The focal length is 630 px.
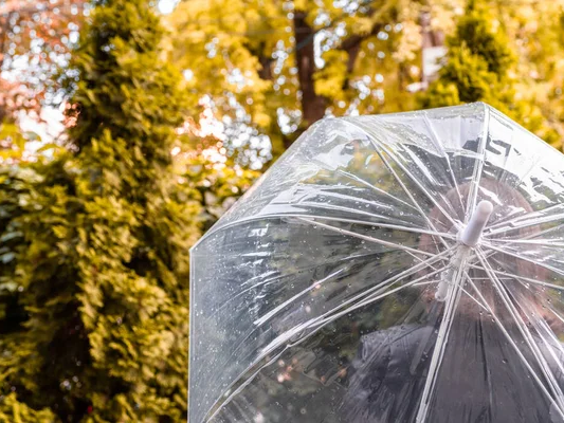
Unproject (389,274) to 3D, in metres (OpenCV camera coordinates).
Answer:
(0.29, 0.17, 1.68)

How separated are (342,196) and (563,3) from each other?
28.1ft

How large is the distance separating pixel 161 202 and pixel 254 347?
1.93m

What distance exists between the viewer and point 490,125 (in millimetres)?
1926

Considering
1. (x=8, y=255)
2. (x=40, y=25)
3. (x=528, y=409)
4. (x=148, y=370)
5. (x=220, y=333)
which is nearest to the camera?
(x=528, y=409)

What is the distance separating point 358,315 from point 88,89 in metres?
2.40

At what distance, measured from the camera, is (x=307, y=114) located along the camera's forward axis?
12.1m

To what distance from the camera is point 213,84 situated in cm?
1211

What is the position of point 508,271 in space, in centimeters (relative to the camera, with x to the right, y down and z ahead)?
(59, 16, 165)

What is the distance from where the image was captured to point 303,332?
1.73m

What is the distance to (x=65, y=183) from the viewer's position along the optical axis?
3.61 meters

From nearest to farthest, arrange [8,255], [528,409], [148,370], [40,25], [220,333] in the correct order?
[528,409] < [220,333] < [148,370] < [8,255] < [40,25]

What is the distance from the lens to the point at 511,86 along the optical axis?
520cm

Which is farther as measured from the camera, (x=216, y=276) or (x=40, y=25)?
(x=40, y=25)

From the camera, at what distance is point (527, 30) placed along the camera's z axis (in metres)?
11.0

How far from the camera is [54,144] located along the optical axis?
3714 mm

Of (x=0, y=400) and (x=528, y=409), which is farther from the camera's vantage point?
(x=0, y=400)

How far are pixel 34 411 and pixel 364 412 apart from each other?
219 cm

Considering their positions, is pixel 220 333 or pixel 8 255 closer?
pixel 220 333

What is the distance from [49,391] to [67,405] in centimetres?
12

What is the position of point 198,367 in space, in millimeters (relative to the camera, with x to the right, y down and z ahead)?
(-272, 507, 2028)

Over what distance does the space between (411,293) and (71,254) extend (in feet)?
7.15

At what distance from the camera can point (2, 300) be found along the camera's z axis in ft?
13.7
